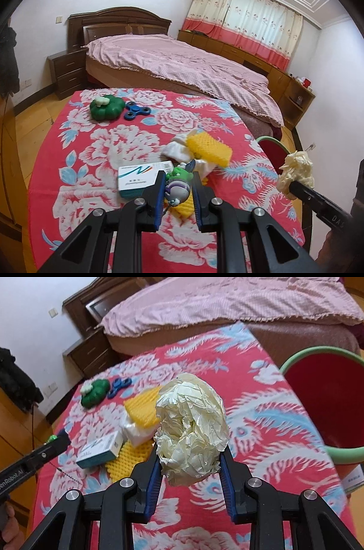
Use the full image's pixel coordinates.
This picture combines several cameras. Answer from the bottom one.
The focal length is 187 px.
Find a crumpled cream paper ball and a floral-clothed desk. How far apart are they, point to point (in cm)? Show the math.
Crumpled cream paper ball: at (192, 428), depth ≈ 10.2 cm
Floral-clothed desk: at (272, 434), depth ≈ 21.5 cm
Offset in the image plane ≈ 10.2 cm
Depth offset = 21.5 − 10.2 = 11.3 cm
Total distance = √(offset in the image plane² + depth offset²) = √(10.2² + 11.3²) = 15.2 cm
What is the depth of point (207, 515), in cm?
17.3
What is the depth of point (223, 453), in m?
0.10
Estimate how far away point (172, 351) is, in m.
0.47
